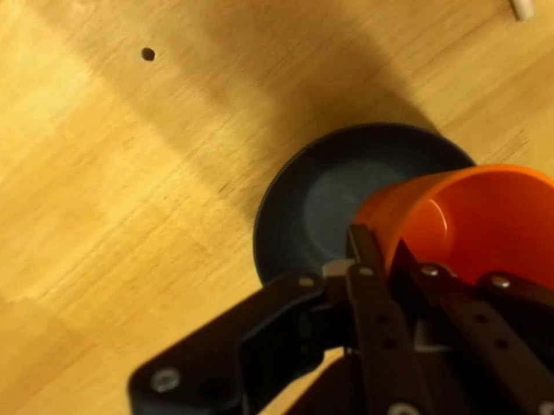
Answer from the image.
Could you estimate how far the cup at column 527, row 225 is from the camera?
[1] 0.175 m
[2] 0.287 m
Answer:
[1]
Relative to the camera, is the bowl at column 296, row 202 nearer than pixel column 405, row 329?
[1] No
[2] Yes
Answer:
[1]
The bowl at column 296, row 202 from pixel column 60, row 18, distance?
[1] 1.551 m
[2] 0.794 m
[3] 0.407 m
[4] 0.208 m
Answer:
[4]
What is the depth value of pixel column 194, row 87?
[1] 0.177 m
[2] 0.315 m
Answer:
[2]
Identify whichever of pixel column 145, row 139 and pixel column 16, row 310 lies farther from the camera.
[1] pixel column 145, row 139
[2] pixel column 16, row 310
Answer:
[2]
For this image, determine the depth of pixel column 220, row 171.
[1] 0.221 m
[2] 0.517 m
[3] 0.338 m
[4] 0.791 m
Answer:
[3]
